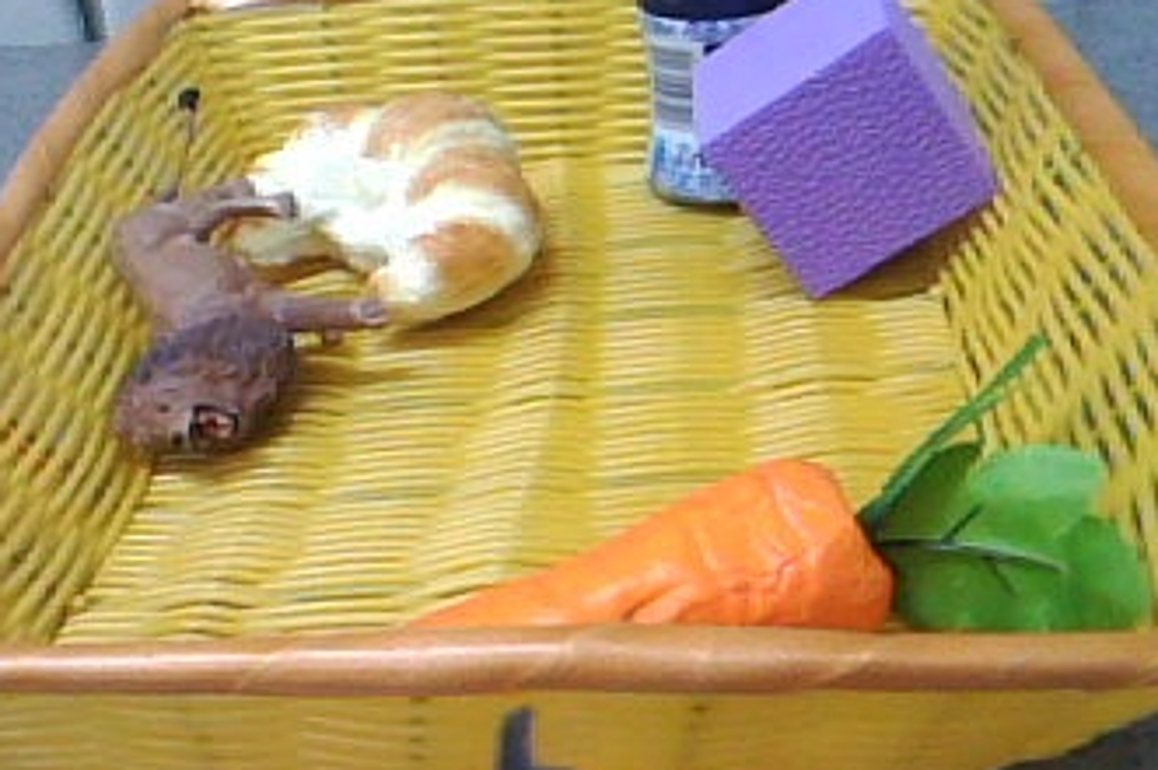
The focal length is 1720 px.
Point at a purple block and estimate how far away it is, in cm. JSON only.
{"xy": [834, 120], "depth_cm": 46.0}
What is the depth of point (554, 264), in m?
0.53
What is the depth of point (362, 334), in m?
0.50
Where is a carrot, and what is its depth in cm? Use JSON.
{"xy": [764, 547], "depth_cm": 32.5}
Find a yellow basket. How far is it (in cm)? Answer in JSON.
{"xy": [71, 694], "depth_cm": 27.6}
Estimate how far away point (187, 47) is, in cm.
57.9
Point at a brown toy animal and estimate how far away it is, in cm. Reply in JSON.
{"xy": [211, 379], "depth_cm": 43.9}
